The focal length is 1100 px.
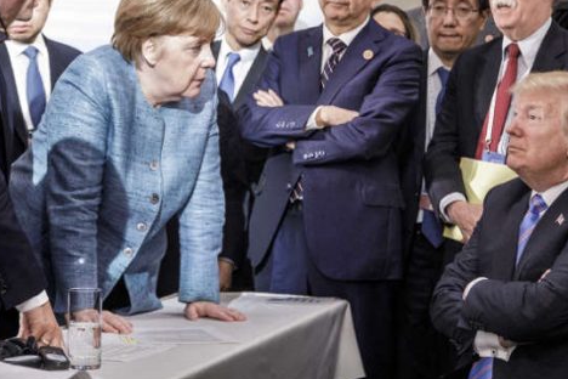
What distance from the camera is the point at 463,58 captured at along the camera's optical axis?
3375mm

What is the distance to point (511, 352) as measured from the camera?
2506 millimetres

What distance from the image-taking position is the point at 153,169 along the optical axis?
2438 millimetres

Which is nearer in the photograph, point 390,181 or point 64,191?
point 64,191

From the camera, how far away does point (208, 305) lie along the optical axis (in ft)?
8.22

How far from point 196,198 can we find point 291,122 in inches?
30.4

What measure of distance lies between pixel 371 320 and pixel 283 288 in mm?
283

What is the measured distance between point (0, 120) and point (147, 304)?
543mm

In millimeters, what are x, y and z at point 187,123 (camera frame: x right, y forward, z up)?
(-223, 2529, 153)

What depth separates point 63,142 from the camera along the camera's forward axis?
232cm

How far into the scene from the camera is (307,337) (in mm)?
2571

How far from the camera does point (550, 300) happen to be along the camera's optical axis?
94.5 inches

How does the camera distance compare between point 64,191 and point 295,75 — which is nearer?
point 64,191

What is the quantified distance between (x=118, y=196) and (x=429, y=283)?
4.49 ft

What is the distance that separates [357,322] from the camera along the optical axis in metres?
3.30

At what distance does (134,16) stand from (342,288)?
1243 mm

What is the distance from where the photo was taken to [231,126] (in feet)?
11.3

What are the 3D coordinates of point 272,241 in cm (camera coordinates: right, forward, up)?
(-4, 339, -16)

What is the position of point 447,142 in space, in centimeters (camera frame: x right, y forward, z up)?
(49, 333, 14)

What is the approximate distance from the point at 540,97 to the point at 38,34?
1.42 metres

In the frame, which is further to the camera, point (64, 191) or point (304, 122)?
point (304, 122)
